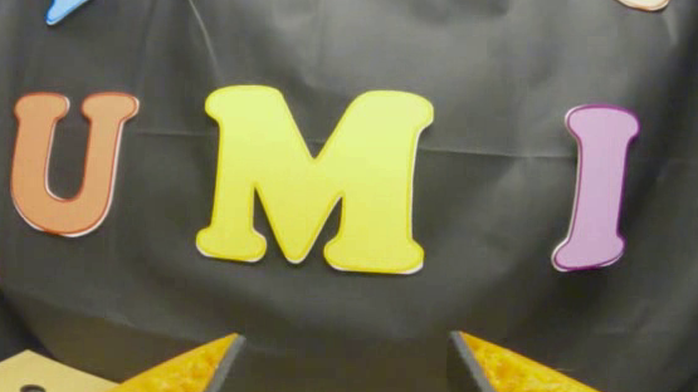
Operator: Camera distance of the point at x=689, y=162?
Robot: Approximately 23.7in
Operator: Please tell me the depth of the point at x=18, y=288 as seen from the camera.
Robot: Approximately 23.1in
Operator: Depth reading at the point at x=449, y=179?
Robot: Approximately 24.3in
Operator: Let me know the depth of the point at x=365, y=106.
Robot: Approximately 24.6in
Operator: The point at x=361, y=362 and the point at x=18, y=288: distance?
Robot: Approximately 27.5in
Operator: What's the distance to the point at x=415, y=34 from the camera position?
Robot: Approximately 24.9in
